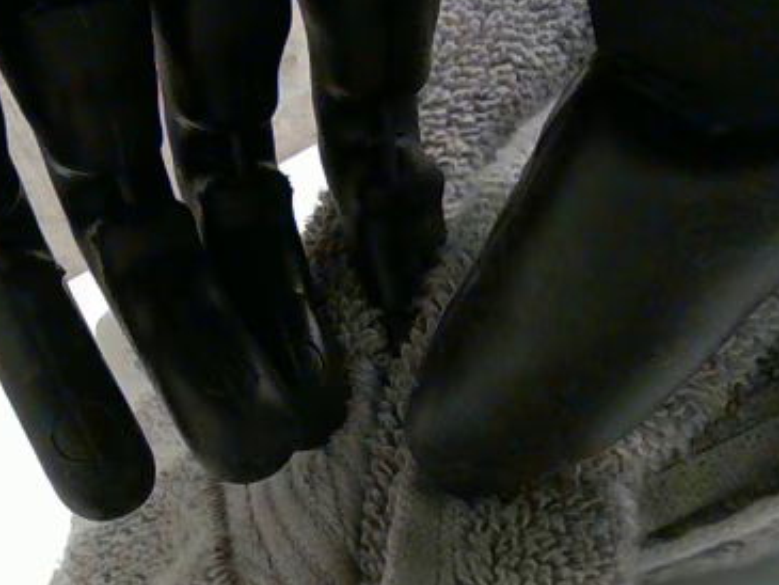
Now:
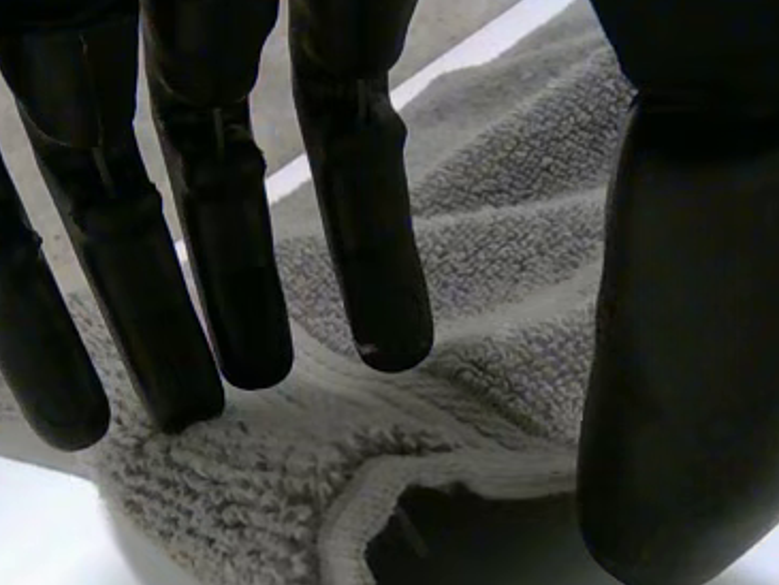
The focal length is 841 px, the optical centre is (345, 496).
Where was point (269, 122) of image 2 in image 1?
hidden
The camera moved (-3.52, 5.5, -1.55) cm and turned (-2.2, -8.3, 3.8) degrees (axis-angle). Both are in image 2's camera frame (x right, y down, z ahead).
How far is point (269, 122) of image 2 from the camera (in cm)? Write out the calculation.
Same point in image 1: hidden, so can't triangulate
Depth: about 64.4 cm
